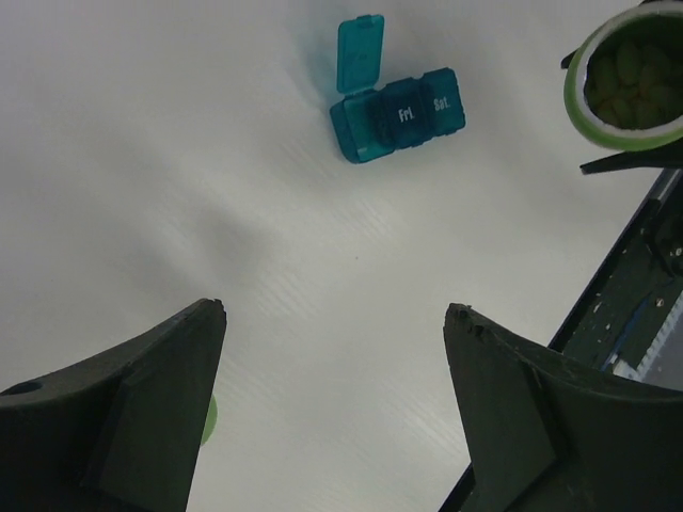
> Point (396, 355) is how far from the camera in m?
0.301 metres
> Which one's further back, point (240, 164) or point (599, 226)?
point (599, 226)
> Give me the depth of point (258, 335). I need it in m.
0.255 metres
